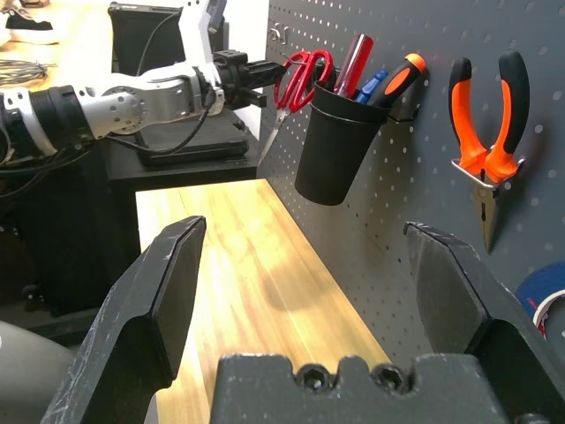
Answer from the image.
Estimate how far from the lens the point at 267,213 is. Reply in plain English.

The z-distance from the camera to the point at 267,213 is 72.0 centimetres.

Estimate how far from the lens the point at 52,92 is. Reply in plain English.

The z-distance from the camera to the point at 52,92 is 32.9 centimetres.

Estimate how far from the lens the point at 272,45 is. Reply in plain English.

The z-distance from the camera to the point at 272,45 is 69.3 centimetres.

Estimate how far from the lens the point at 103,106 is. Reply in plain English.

The z-distance from the camera to the point at 103,106 is 34.5 centimetres.

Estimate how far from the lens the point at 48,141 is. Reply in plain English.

The z-distance from the camera to the point at 48,141 is 33.8 centimetres.

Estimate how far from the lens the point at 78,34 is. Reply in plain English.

The z-distance from the camera to the point at 78,34 is 139.4 centimetres.

